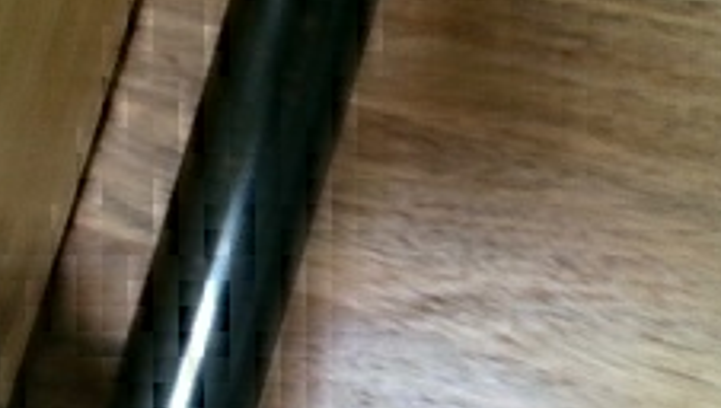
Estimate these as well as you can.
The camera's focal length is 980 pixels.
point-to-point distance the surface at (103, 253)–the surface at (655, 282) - 117 millimeters
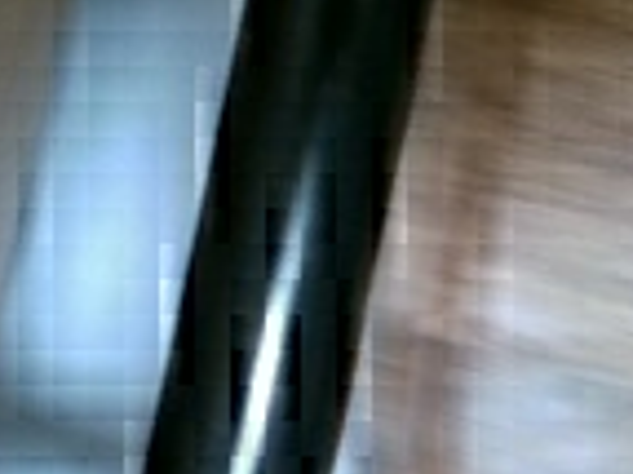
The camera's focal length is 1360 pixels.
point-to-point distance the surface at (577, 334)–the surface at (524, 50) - 47 millimeters
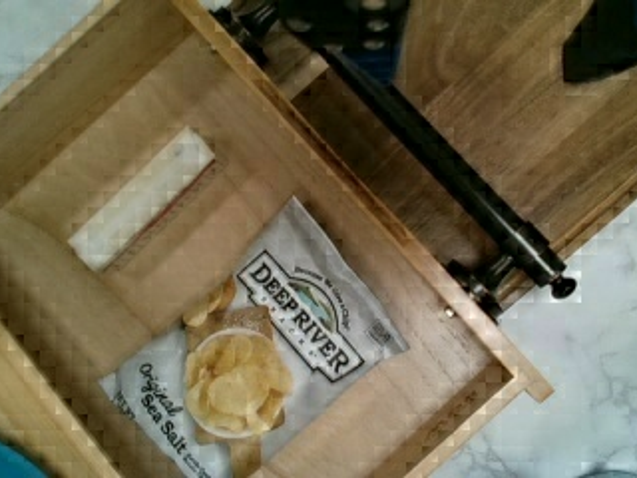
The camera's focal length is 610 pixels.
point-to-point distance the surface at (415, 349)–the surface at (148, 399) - 183 millimeters
